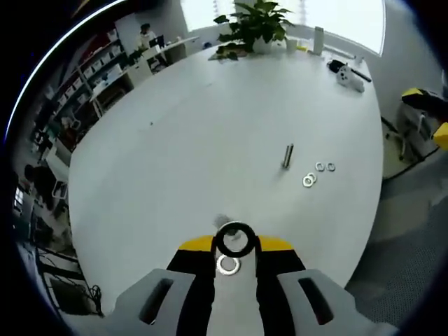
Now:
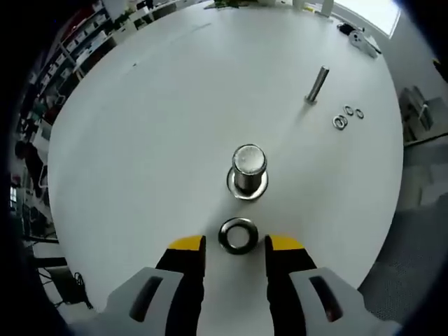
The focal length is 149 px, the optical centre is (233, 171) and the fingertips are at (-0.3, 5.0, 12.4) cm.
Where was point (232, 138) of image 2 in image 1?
[222, 201]
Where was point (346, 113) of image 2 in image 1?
[317, 170]
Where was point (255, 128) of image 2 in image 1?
[240, 194]
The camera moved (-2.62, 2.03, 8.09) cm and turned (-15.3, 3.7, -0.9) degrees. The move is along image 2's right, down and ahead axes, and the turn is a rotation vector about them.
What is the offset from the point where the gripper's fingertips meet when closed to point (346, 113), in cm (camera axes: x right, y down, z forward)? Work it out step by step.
Same point in image 1: (317, 170)
Lens distortion: too large to triangulate
Depth by eye ≈ 15.6 cm
Right of the camera ≈ 16.3 cm
Down from the camera ≈ -8.4 cm
From the fingertips = (right, down, depth) − fingertips = (16.3, -8.4, 15.6) − (-0.3, 5.0, 12.4) = (16.6, -13.4, 3.2) cm
If I closed now, would that point be between the fingertips? no
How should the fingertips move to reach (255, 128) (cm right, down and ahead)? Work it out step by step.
Same point in image 1: (240, 194)
Lens distortion: too large to triangulate
Depth by eye ≈ 15.5 cm
Right of the camera ≈ 2.4 cm
Down from the camera ≈ -4.6 cm
From the fingertips = (right, down, depth) − fingertips = (2.4, -4.6, 15.5) − (-0.3, 5.0, 12.4) = (2.7, -9.6, 3.1) cm
If I closed now, would that point be between the fingertips? no
